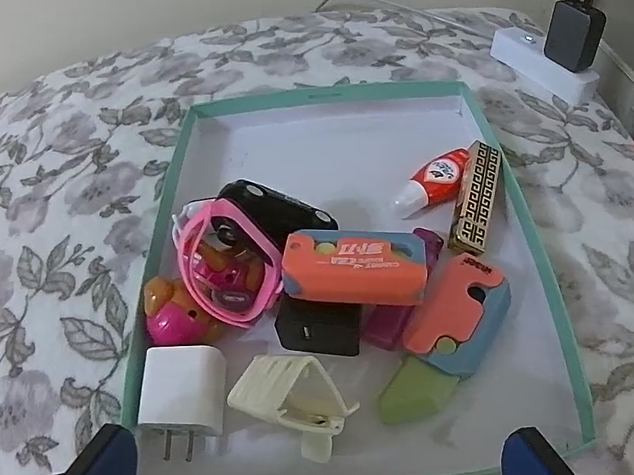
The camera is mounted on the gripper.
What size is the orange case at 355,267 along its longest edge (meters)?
It measures roughly 0.070 m.

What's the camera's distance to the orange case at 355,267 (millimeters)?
It's 207 mm away.

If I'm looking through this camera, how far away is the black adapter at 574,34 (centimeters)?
30.3 cm.

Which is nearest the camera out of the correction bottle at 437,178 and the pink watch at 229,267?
The pink watch sits closer.

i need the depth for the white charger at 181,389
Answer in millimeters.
211 mm or so.

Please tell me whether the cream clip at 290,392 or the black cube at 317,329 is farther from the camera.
The black cube is deeper.

